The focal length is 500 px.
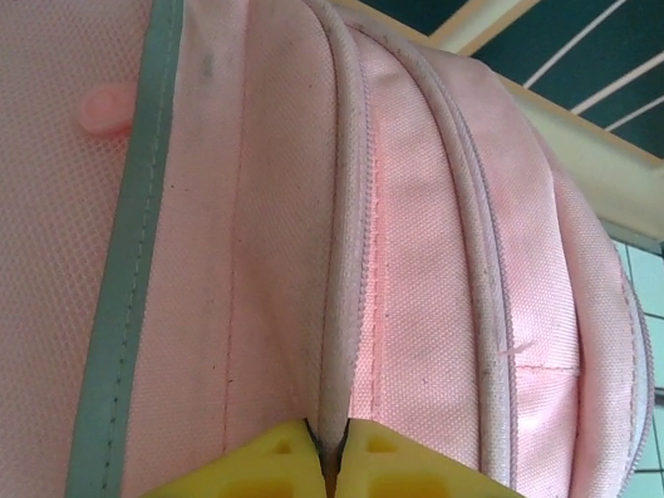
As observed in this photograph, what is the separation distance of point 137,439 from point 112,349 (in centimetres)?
1.8

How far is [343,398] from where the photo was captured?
8.6 centimetres

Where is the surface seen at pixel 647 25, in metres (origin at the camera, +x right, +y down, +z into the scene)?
(0.244, -0.173, 0.395)

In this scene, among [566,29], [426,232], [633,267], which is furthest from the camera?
[633,267]

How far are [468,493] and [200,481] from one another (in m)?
0.037

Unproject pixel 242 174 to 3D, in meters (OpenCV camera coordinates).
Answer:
(-0.020, -0.017, 0.112)

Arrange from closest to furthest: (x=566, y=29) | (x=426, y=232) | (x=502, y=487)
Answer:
1. (x=502, y=487)
2. (x=426, y=232)
3. (x=566, y=29)

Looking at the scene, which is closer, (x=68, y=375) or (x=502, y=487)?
(x=502, y=487)

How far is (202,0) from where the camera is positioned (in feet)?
0.398

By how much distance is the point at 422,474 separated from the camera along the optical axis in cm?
7.1

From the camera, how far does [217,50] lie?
119mm

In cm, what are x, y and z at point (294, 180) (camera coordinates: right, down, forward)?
(-0.8, -1.4, 10.2)

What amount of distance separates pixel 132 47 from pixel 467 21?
1.126ft

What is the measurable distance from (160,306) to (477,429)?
2.89 inches

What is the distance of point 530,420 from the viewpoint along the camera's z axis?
0.393 ft

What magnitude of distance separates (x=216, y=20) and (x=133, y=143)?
0.123 ft

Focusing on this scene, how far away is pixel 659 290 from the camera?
2.382 ft

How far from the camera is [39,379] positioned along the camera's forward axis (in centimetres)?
9.4

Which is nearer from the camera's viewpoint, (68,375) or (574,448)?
(68,375)

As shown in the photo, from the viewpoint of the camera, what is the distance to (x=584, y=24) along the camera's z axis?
39.6 centimetres

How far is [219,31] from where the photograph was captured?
120 mm

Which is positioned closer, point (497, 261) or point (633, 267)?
point (497, 261)

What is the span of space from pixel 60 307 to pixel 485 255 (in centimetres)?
9.3
